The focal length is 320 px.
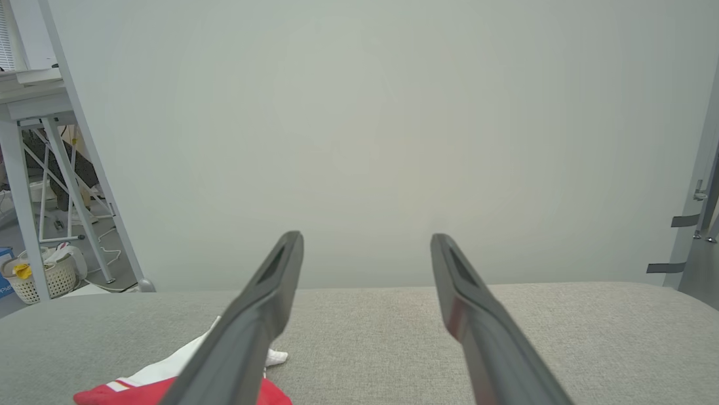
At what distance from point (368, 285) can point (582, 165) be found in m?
0.422

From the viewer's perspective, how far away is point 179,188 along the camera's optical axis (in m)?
0.661

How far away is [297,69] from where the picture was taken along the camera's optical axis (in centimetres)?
53.4

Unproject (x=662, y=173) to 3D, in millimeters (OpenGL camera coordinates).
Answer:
(453, 43, -472)

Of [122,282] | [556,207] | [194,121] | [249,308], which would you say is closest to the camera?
[249,308]

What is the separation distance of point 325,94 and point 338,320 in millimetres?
360

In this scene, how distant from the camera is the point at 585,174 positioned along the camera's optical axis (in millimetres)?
495

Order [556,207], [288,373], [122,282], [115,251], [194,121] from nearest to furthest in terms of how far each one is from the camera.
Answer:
1. [288,373]
2. [556,207]
3. [194,121]
4. [122,282]
5. [115,251]

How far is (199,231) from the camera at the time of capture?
0.687 metres

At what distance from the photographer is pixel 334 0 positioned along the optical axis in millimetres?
491

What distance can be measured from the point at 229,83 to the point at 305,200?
9.63 inches

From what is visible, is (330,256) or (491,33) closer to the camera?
(491,33)

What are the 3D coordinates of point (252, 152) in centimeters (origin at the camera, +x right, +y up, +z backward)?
(-19.9, 9.2, -59.9)

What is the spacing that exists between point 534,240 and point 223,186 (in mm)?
583

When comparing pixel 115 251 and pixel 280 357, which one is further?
pixel 115 251

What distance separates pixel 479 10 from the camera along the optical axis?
45.7 centimetres

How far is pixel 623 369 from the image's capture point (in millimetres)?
274

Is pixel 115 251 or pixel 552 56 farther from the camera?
pixel 115 251

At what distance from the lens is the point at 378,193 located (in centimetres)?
57.4

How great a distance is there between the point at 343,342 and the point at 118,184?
0.652m

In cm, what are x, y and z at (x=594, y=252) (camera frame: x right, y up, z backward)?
(39.1, -8.3, -53.1)

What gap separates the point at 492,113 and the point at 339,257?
37.3 centimetres

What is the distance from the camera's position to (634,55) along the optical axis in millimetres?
434
